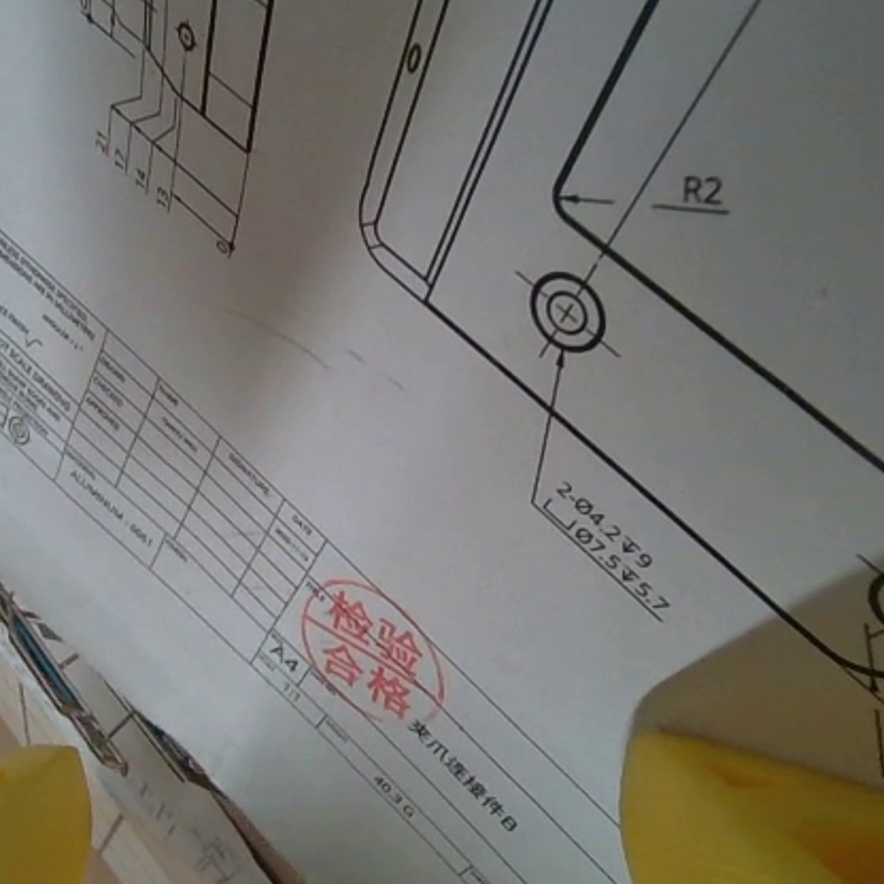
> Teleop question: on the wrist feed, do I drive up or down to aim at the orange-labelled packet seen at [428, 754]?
This photo doesn't show any orange-labelled packet.
> Point to a white drawing sheet, then give the depth in centimeters.
[292, 383], 10.1 centimetres
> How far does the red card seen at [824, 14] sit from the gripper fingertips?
This image doesn't seem to have a red card in it.
